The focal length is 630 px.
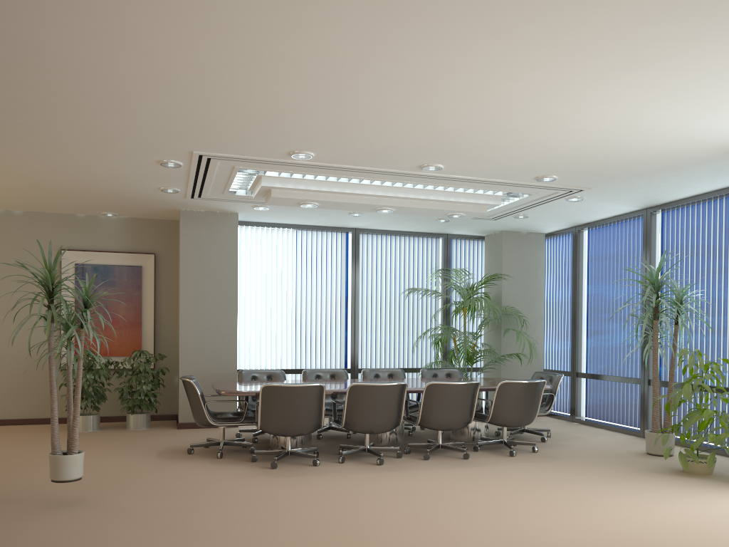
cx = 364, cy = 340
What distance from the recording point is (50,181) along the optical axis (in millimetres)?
7149

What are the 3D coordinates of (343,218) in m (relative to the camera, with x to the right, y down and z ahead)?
(-0.31, -1.79, 9.24)

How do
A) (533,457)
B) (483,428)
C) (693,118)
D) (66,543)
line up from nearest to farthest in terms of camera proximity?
(66,543)
(693,118)
(533,457)
(483,428)

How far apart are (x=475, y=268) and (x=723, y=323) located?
14.3 ft

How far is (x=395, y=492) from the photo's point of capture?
17.6 ft

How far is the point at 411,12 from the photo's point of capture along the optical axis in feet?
10.8

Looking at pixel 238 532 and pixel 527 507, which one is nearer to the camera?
pixel 238 532

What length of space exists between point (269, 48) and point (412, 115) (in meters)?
1.46

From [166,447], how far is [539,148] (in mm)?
5168

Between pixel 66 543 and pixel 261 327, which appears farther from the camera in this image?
pixel 261 327

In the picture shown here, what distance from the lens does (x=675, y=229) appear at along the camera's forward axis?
8012mm

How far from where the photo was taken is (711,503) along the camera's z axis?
16.8 ft

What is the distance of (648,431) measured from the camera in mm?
7302

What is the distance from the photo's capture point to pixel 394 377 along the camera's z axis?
8.87m

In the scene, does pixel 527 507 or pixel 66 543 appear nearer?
pixel 66 543

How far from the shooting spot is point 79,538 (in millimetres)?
4103

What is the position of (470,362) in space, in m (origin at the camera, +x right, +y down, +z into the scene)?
(1.61, 0.33, 9.56)

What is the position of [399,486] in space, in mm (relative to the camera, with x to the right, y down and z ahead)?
(312, 1295, 5553)

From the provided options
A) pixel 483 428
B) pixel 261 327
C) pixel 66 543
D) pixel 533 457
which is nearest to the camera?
pixel 66 543

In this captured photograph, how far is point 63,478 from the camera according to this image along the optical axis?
4773 mm

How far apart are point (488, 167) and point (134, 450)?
495 cm

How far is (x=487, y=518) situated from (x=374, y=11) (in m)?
3.42

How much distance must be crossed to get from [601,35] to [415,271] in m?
7.06
